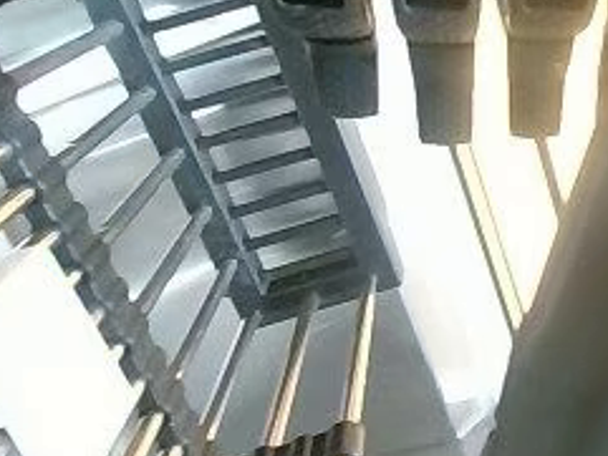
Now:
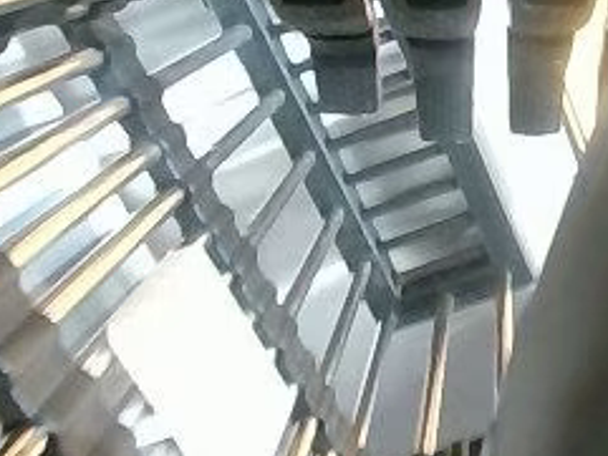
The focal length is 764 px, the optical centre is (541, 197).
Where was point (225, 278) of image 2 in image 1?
[72, 276]
